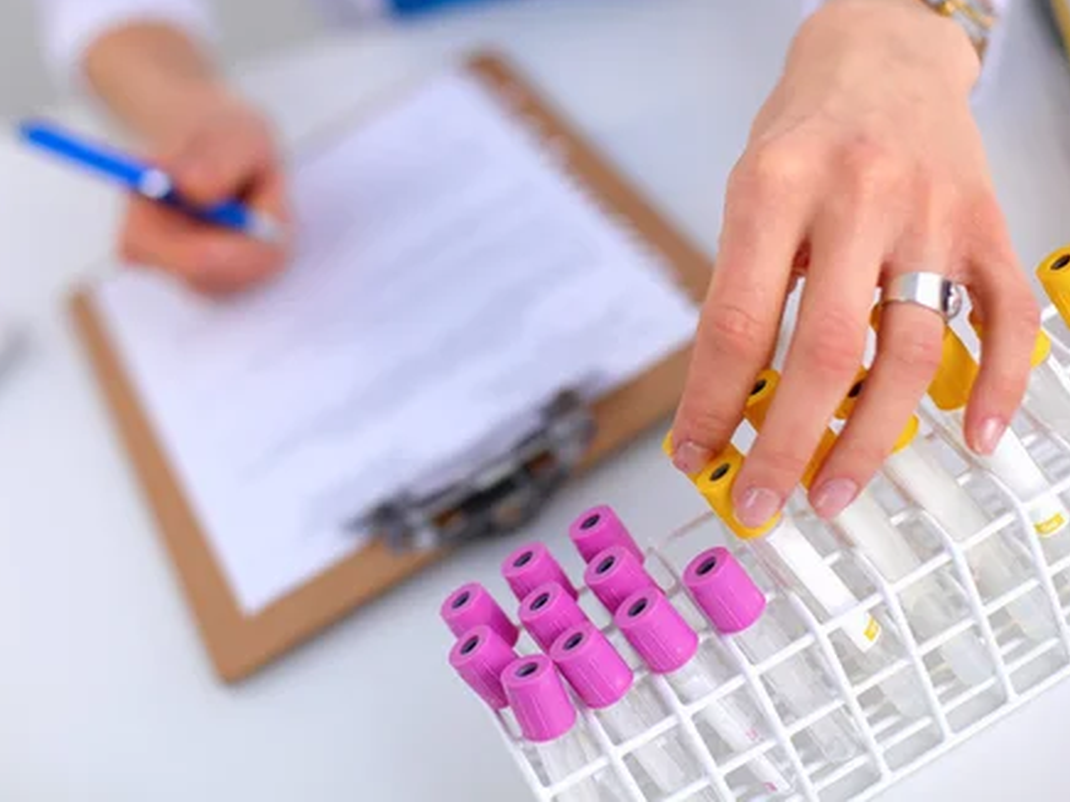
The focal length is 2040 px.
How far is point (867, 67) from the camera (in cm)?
73.1
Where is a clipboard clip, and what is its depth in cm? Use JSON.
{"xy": [492, 486], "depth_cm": 79.1}
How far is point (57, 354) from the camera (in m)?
0.985
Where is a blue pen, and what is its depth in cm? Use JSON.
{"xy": [146, 180], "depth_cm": 96.4}
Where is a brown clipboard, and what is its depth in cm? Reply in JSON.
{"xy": [379, 560], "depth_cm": 80.5}
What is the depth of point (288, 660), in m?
0.799
